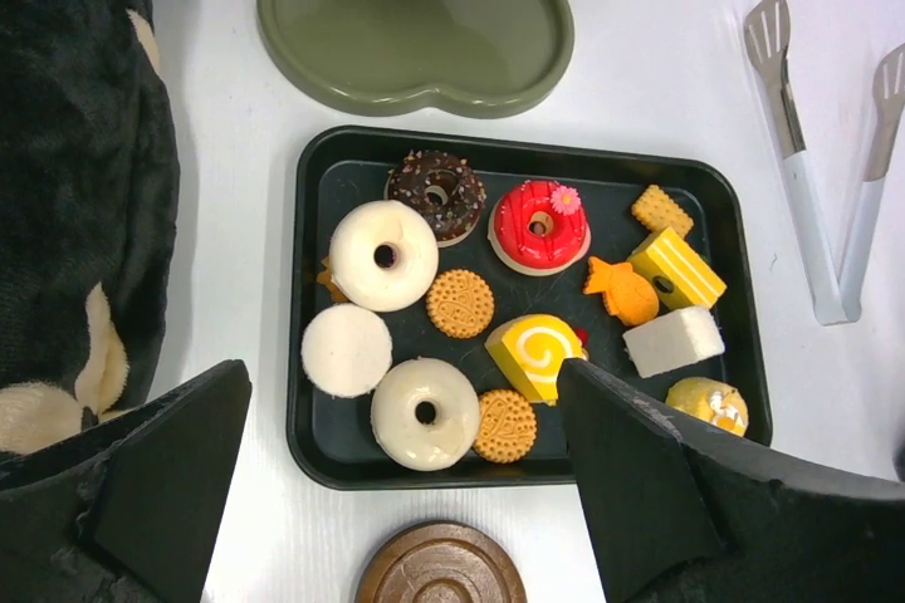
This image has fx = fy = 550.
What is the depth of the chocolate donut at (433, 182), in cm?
37.2
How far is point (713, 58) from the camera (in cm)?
48.4
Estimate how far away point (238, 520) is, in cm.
32.9
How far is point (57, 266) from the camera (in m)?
0.23
